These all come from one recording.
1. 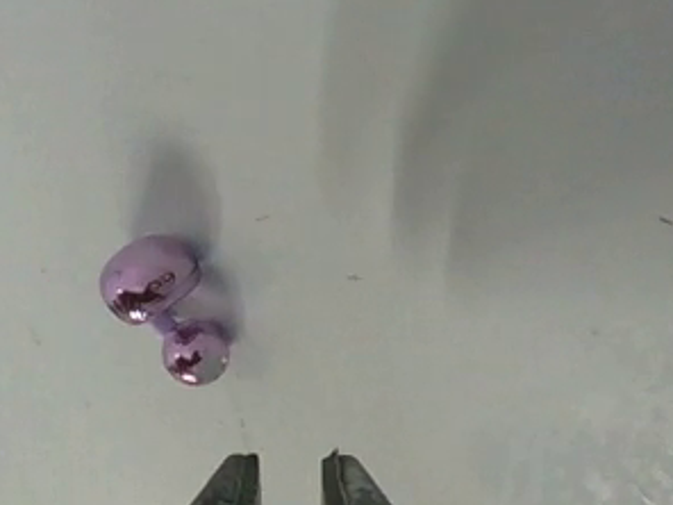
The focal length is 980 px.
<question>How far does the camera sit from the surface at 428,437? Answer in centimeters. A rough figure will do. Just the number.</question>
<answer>17</answer>
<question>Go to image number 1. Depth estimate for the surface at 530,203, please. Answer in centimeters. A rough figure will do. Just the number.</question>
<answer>13</answer>
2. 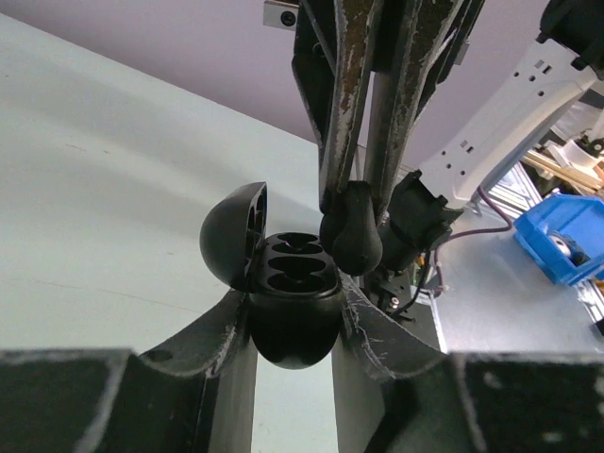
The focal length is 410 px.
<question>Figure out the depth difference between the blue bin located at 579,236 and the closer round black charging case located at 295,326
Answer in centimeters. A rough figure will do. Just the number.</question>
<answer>79</answer>
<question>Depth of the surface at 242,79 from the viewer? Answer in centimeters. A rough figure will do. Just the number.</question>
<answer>74</answer>
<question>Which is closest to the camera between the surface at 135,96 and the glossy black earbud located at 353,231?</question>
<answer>glossy black earbud located at 353,231</answer>
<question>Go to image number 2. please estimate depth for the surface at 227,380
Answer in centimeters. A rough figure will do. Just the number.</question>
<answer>7</answer>
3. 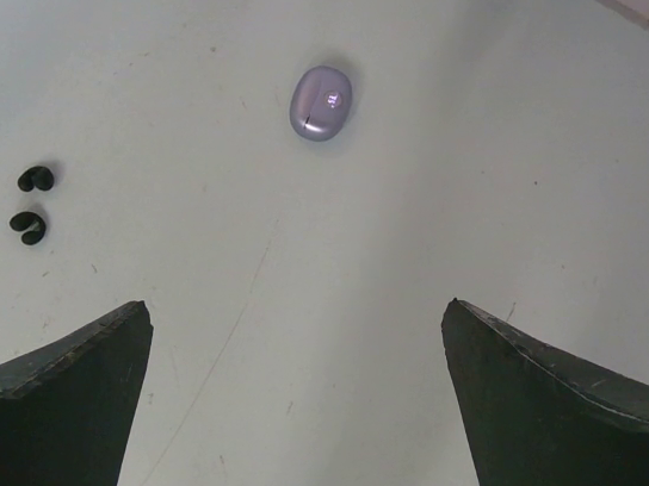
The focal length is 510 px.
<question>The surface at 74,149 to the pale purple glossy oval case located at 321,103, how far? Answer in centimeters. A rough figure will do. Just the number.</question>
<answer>21</answer>
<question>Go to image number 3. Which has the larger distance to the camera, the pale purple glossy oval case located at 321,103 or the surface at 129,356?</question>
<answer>pale purple glossy oval case located at 321,103</answer>
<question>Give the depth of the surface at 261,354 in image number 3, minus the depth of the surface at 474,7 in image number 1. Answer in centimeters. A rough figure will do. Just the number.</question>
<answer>27</answer>
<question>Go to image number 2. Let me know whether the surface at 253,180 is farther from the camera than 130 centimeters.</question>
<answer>no</answer>
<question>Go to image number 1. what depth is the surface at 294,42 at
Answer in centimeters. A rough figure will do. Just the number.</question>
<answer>15</answer>
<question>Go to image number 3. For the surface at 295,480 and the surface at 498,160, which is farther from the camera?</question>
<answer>surface at 498,160</answer>
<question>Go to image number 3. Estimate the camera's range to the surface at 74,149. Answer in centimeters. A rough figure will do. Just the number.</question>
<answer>41</answer>
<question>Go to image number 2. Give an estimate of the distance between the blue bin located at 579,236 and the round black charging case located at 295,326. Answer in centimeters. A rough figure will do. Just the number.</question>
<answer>101</answer>
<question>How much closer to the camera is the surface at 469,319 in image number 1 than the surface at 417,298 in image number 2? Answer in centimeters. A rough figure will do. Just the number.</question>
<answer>42</answer>
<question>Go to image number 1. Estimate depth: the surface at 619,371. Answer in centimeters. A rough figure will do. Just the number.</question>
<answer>14</answer>
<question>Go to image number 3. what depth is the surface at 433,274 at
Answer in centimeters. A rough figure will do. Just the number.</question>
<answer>43</answer>
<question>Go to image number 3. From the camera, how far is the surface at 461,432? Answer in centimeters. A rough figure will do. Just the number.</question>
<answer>40</answer>
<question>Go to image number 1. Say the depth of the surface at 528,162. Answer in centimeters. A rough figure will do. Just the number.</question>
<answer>13</answer>
